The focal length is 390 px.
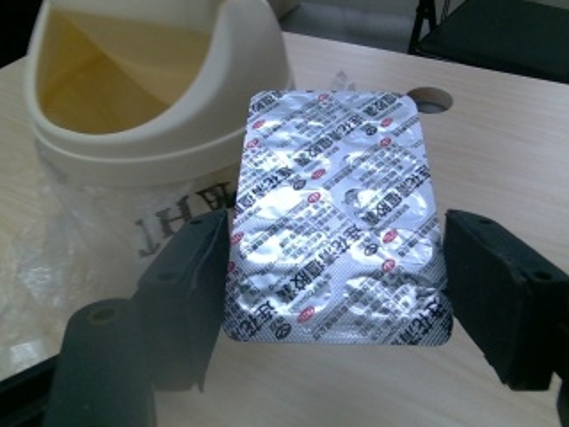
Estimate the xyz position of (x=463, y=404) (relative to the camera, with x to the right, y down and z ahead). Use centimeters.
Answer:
(9.9, 10.6, 20.9)

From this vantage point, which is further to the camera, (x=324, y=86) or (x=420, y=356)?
(x=324, y=86)

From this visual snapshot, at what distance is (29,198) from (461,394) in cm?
38.5

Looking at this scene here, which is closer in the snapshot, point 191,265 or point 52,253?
point 191,265

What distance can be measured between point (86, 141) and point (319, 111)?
105mm

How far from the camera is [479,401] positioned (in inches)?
8.22

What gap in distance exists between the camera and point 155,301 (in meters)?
0.07

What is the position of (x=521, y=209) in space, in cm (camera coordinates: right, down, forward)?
(18.6, -0.3, 29.2)

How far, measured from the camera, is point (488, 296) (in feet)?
0.24

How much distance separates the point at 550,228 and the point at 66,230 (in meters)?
0.33

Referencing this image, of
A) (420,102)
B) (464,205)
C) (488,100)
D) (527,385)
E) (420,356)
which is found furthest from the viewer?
(420,102)

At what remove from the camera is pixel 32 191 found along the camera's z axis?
1.219ft

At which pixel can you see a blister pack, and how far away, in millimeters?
(336,217), 92 millimeters

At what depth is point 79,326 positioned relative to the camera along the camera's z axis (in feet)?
0.20

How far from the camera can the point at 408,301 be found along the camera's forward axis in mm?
81

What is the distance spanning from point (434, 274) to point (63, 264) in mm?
228

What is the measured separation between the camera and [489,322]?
0.237 feet

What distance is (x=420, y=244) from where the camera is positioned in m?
0.09
